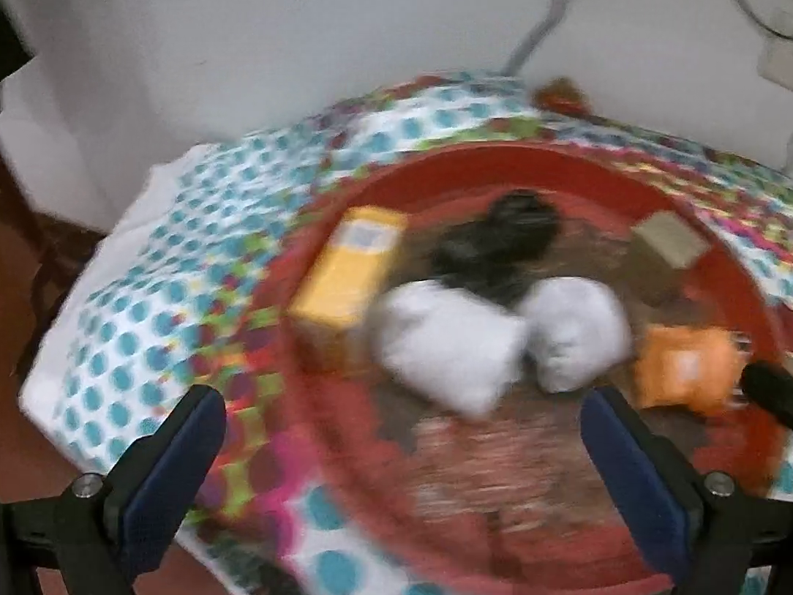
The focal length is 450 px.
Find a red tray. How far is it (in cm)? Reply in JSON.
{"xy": [594, 566], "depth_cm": 17.1}
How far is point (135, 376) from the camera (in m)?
0.362
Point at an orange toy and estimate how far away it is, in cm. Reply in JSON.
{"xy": [691, 368], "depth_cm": 20.4}
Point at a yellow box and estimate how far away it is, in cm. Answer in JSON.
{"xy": [333, 298], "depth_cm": 22.1}
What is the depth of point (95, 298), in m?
0.417
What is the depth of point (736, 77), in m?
0.376
